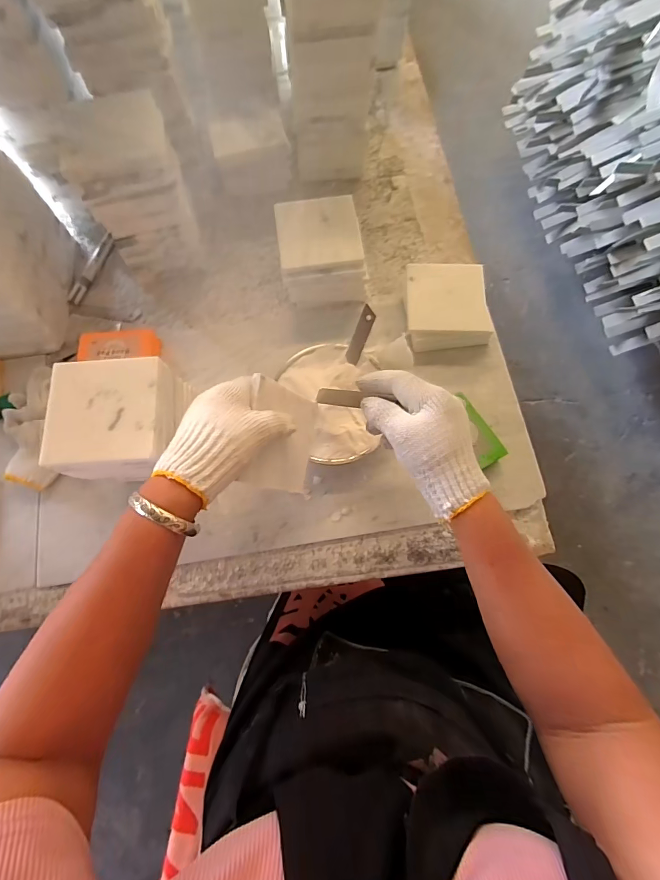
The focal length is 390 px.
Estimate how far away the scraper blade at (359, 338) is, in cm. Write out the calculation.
Opposite edges: (371, 307), (349, 364)
True size across the line of sight ≈ 7.3 cm
Size in the image = √((371 - 349)² + (364 - 307)²) = 61 px
Distance = focal length · true size / size in the image = 390 · 7.3 / 61 = 46.7 cm
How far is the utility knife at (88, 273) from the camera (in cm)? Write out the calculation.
Opposite edges: (111, 235), (70, 305)
True size across the line of sight ≈ 12.0 cm
Size in the image = √((111 - 70)² + (305 - 235)²) = 81 px
Distance = focal length · true size / size in the image = 390 · 12.0 / 81 = 57.8 cm
